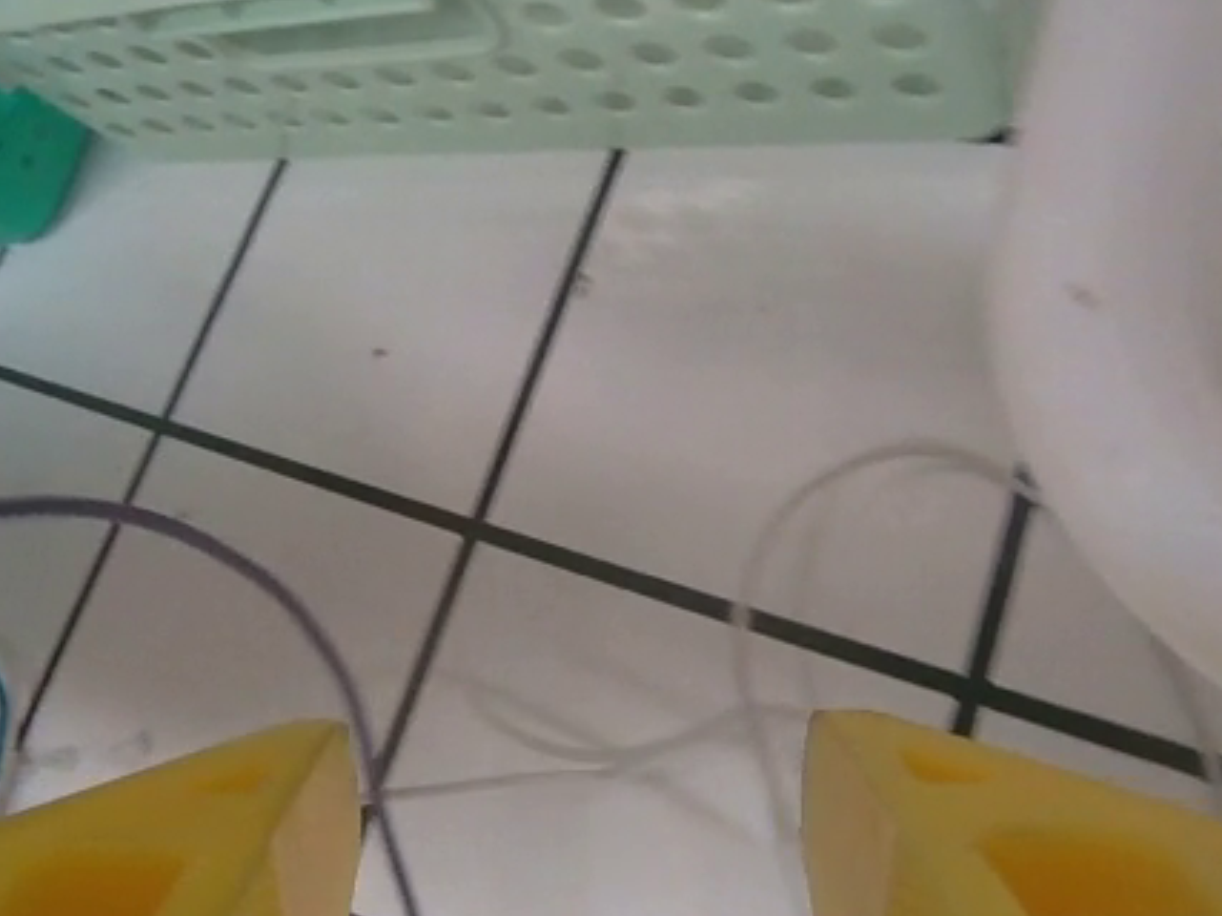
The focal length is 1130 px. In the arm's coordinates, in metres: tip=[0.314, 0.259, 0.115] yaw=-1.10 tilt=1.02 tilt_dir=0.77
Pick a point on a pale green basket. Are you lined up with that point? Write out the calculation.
Pale green basket: at (502, 32)
Going straight down, the gripper lands at: (872, 858)
Offset right in the picture ≈ -0.035 m
Offset up in the picture ≈ 0.138 m
Picture right, in the arm's axes = (cos(yaw), sin(yaw)) = (cos(-1.10), sin(-1.10)) = (0.454, -0.891)
Picture up, in the arm's axes = (-sin(yaw), cos(yaw)) = (0.891, 0.454)
Move = offset right × picture right + offset up × picture up = -0.035 × (0.454, -0.891) + 0.138 × (0.891, 0.454) = (0.107, 0.094) m
Target = tip + move = (0.314, 0.259) + (0.107, 0.094) = (0.421, 0.353) m
Distance to move = √(0.107² + 0.094²) = 0.142 m
Lined up (within 0.02 m)? 0.142 ≥ 0.02, so no
